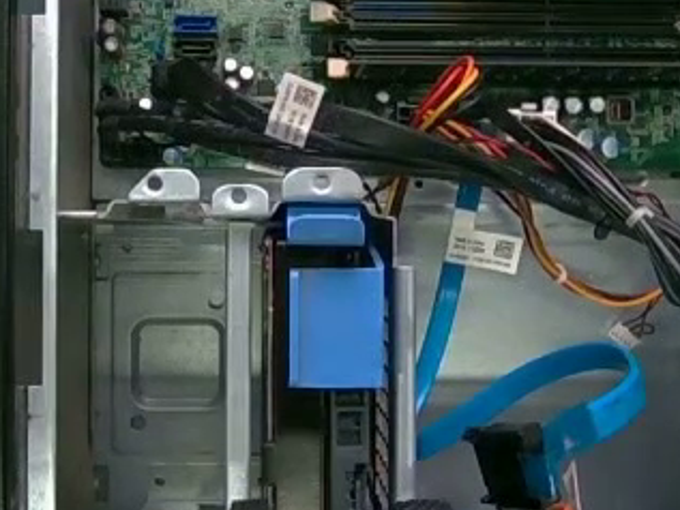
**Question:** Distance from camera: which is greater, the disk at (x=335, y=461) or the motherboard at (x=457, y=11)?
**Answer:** The motherboard.

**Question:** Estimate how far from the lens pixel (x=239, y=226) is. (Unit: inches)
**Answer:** 7.4 inches.

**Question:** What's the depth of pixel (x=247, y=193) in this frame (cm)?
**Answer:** 18.5 centimeters.

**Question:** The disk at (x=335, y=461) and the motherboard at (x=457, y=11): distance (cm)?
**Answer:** 19.5 centimeters.

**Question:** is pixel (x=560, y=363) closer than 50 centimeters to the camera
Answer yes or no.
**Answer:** Yes.

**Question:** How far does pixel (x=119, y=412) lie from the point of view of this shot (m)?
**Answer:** 0.336 meters.

